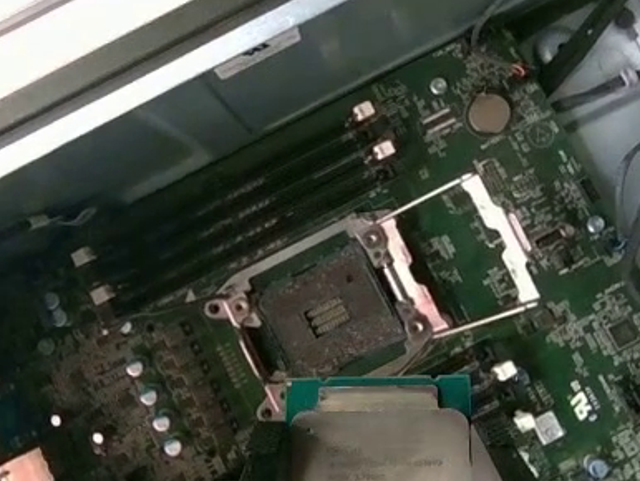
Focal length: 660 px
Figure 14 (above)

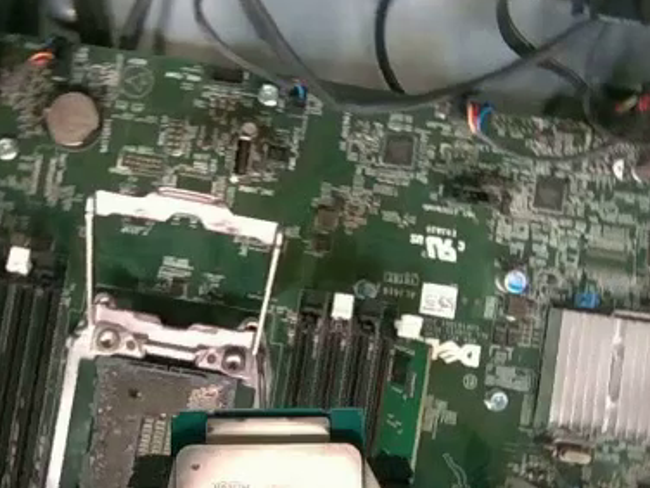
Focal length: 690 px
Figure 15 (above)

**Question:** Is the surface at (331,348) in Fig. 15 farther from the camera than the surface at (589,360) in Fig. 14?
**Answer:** No

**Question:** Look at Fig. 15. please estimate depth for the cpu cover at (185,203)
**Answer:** 25.2 cm

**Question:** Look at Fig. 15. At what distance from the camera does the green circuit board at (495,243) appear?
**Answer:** 26.7 cm

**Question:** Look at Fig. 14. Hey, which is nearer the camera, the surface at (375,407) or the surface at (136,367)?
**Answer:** The surface at (375,407)

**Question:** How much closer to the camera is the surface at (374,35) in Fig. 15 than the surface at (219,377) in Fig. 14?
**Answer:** 5.2 cm

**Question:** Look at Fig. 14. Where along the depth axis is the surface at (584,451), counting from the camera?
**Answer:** 31.3 cm

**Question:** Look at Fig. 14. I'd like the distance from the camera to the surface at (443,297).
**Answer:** 31.6 cm

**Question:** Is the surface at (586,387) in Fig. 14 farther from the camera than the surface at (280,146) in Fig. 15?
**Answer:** Yes

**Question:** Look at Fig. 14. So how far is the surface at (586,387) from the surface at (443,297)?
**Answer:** 8.0 cm

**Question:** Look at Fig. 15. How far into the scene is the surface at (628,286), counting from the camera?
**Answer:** 27.2 cm

